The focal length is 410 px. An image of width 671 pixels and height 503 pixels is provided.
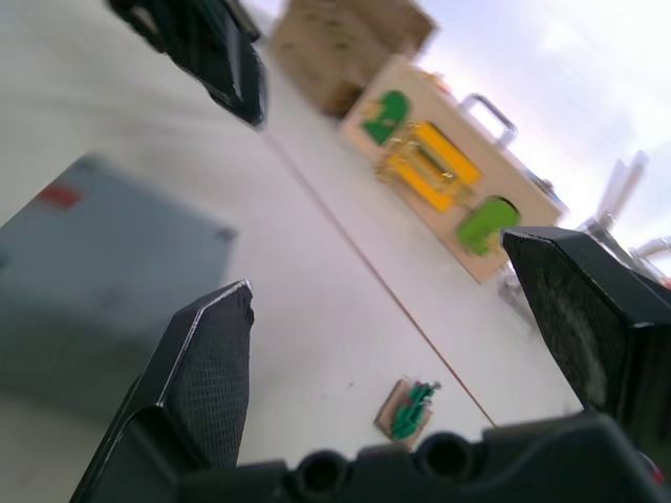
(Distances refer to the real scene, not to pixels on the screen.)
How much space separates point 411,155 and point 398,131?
0.121ft

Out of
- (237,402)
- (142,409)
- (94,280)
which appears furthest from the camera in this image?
(94,280)

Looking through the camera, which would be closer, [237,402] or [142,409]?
[142,409]

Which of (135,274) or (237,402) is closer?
(237,402)

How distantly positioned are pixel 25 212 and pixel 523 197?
463mm

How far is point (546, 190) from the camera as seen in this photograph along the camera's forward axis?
0.490 m

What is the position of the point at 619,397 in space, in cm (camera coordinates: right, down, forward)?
(4.3, 2.3, 6.2)

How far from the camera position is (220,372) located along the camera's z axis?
0.079 metres

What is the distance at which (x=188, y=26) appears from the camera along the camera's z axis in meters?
0.159

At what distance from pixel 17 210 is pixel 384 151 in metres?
0.428

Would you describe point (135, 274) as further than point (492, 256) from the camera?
No

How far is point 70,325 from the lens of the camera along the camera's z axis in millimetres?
122

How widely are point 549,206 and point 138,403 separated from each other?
48.2 cm

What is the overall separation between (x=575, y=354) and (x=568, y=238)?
0.87 inches

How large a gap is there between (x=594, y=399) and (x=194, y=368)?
6.8 cm

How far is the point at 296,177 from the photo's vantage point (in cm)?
37.2

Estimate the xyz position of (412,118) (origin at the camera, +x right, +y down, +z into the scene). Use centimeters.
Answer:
(9.7, -16.5, 51.6)

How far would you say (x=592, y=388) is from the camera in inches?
2.68

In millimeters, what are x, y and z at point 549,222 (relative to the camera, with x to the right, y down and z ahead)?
(239, -30, 455)

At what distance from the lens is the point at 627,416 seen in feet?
0.202

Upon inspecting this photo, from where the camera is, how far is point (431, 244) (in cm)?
51.5

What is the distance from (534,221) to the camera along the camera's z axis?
462 millimetres

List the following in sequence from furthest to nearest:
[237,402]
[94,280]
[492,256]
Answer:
1. [492,256]
2. [94,280]
3. [237,402]
